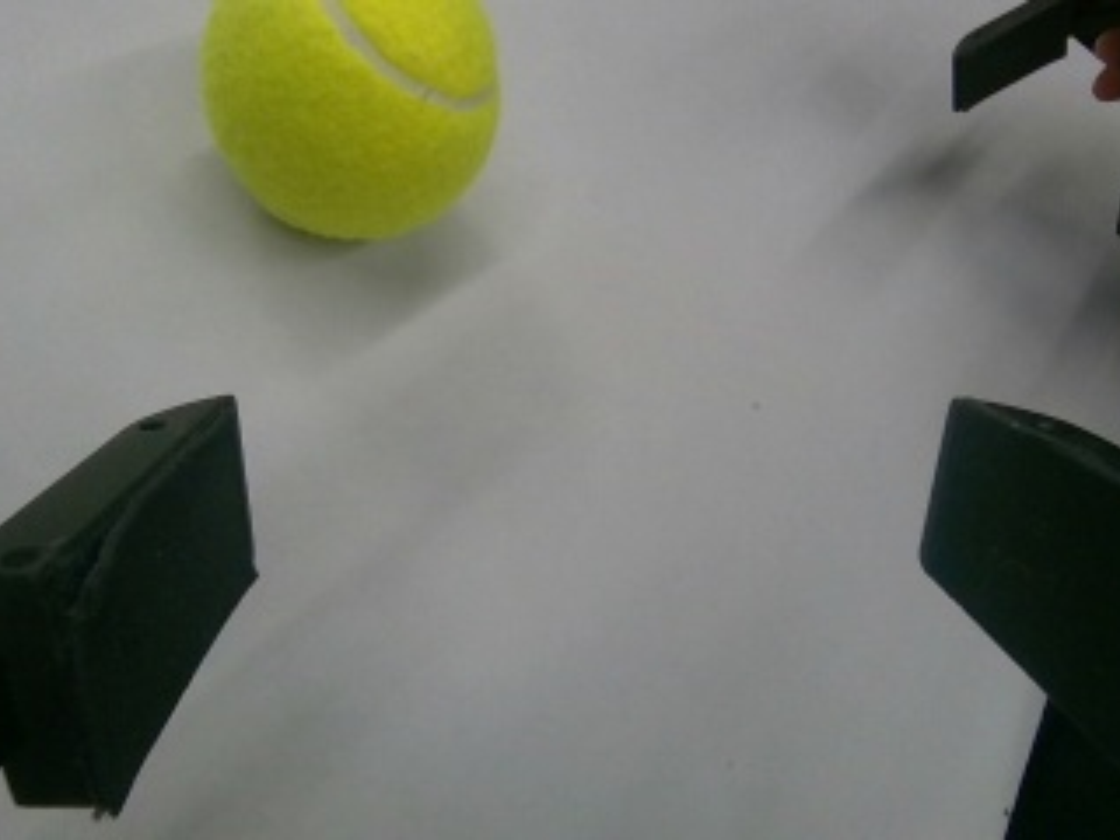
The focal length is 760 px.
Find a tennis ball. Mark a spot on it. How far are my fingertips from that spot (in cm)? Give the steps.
Where the fingertips would meet: pixel (576, 463), depth ≈ 11.2 cm
Tennis ball: pixel (351, 82), depth ≈ 14.5 cm
Forward = object depth − fingertip depth = 14.5 − 11.2 = 3.3 cm
Right of the fingertips ≈ -4.0 cm
Down from the fingertips ≈ -7.1 cm
Straight-line distance = √(forward² + right² + down²) = √(3.3² + (-4.0)² + (-7.1)²) = 8.8 cm
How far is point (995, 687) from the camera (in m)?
0.20
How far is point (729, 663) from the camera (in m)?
0.18
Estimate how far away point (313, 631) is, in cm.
15.2
